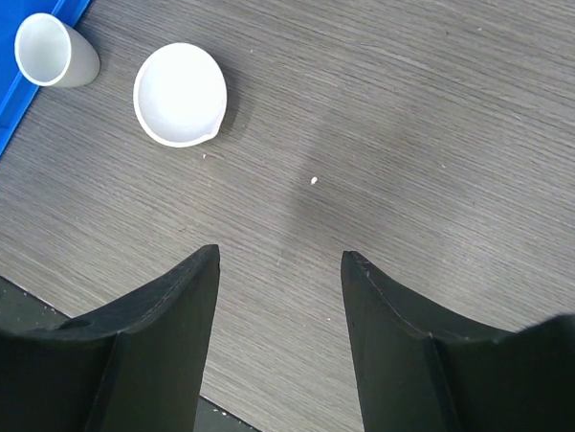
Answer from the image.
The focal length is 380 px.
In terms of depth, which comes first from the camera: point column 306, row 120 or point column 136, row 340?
Point column 136, row 340

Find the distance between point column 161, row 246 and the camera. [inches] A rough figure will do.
11 in

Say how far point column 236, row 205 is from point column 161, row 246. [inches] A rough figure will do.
3 in

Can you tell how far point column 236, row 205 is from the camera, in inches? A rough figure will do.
10 in

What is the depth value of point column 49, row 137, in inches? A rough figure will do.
11 in

